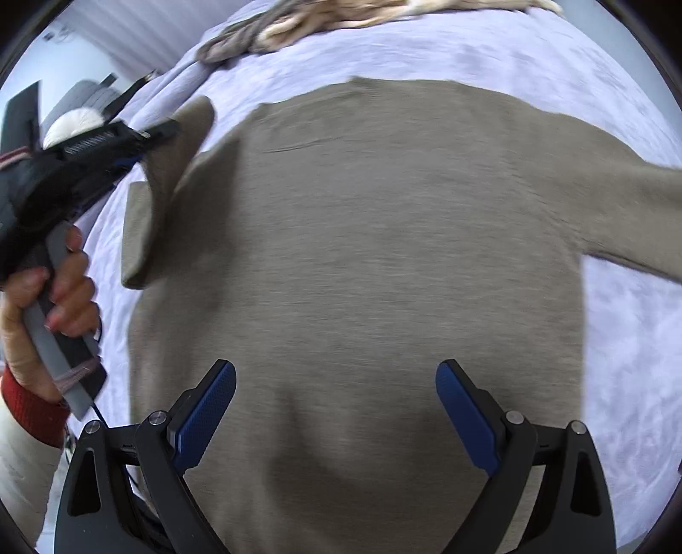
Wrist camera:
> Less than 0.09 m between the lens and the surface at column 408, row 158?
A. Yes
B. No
B.
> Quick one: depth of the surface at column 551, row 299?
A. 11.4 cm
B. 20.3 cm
A.
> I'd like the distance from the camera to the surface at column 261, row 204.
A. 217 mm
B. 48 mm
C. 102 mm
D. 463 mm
A.
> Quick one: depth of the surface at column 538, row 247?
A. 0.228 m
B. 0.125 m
B.
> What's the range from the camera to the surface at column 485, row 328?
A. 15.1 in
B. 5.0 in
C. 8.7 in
B.
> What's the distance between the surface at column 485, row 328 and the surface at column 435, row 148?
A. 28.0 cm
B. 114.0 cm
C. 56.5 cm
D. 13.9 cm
D.
